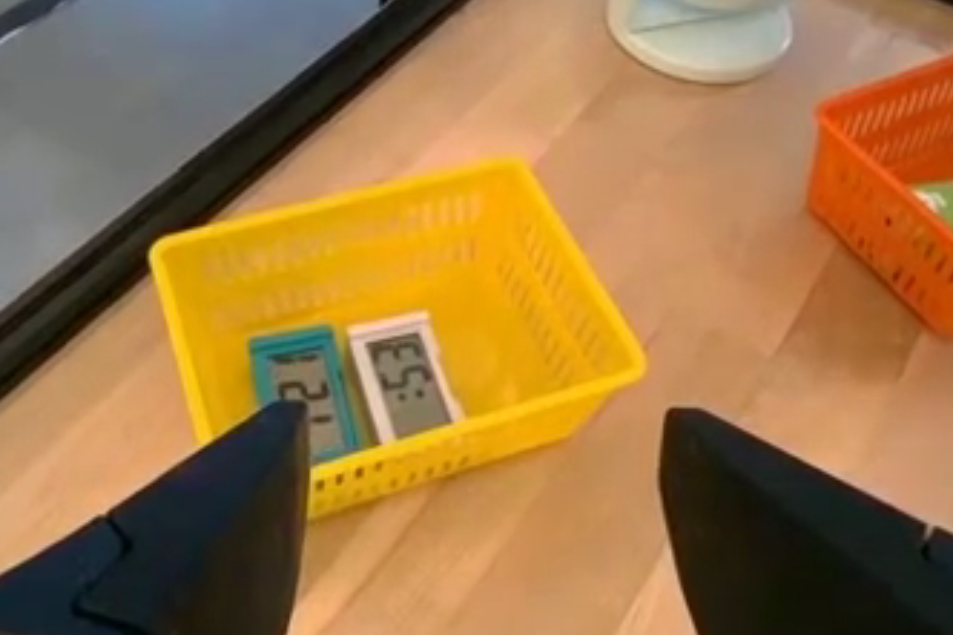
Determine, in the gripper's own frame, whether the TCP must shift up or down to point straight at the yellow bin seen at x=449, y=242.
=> down
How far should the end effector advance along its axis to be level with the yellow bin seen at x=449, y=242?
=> about 28.2cm
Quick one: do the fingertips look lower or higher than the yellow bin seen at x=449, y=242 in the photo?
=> lower
